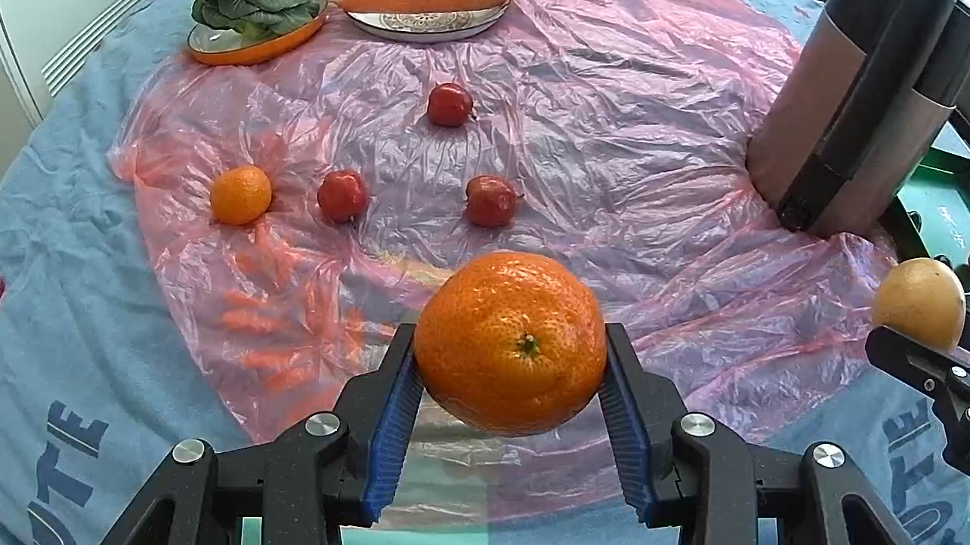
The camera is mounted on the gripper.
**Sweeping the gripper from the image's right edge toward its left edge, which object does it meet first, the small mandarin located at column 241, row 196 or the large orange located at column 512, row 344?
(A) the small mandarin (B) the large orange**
(B) the large orange

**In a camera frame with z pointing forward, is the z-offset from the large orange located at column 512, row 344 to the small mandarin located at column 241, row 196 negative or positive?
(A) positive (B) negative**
(A) positive

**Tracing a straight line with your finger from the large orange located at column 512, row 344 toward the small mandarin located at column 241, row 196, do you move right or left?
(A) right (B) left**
(B) left

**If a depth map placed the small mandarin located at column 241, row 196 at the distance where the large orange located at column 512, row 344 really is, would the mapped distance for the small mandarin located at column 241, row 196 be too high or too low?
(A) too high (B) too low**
(B) too low

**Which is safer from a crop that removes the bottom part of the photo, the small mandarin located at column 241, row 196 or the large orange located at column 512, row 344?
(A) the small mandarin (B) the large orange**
(A) the small mandarin

